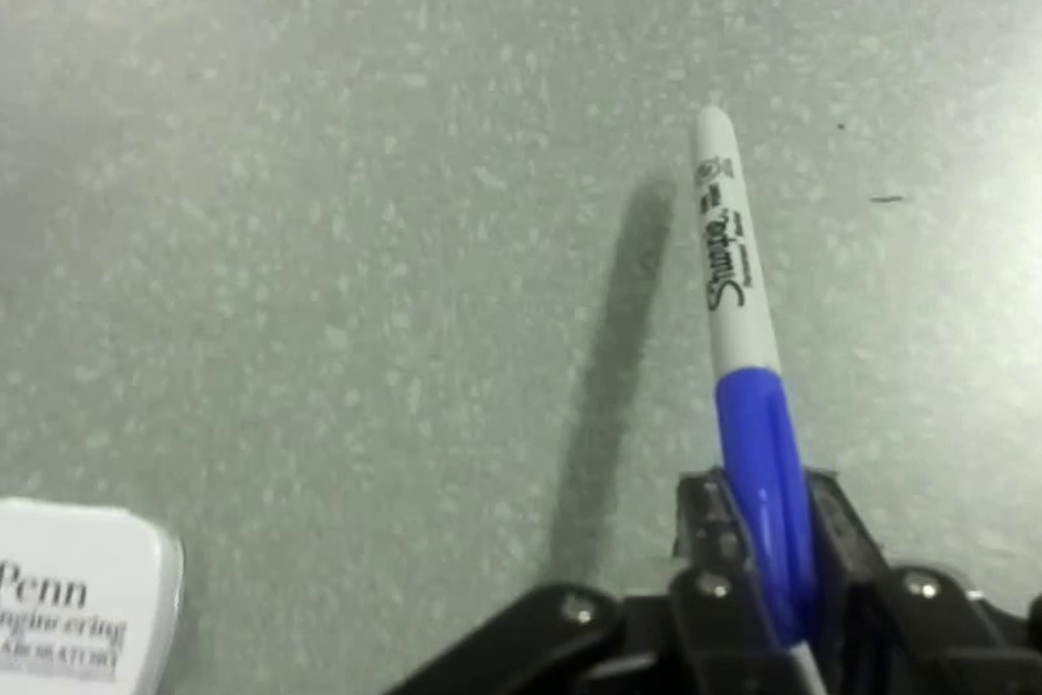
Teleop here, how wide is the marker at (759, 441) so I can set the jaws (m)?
0.011 meters
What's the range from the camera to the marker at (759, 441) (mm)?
162 millimeters
